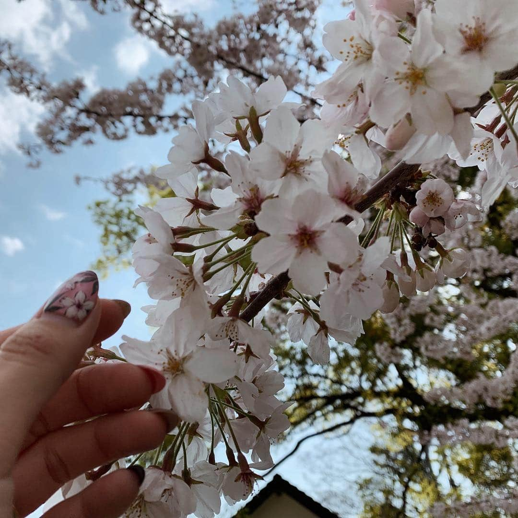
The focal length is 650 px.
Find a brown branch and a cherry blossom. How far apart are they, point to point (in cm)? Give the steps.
Brown branch: at (360, 206), depth ≈ 23.6 cm
Cherry blossom: at (414, 82), depth ≈ 20.0 cm
Offset in the image plane ≈ 3.7 cm
Depth offset = 23.6 - 20.0 = 3.6 cm
Total distance = √(offset in the image plane² + depth offset²) = √(3.7² + 3.6²) = 5.2 cm
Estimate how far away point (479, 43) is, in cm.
19.7
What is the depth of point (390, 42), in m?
0.200
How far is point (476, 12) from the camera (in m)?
0.201
